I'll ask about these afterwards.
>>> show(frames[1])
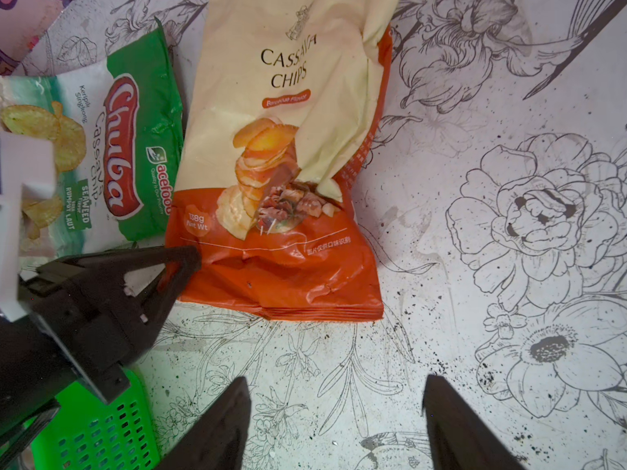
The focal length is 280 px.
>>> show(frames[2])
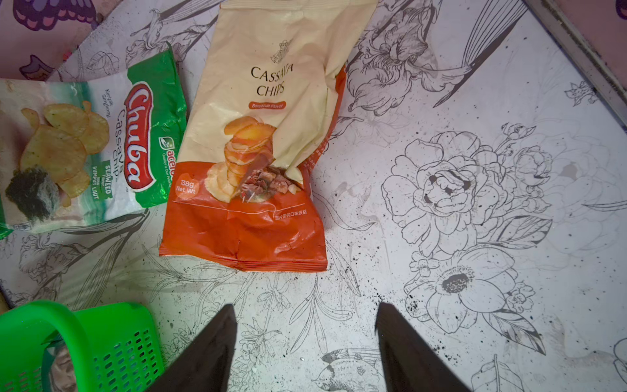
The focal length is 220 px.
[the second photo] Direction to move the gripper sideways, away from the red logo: right.
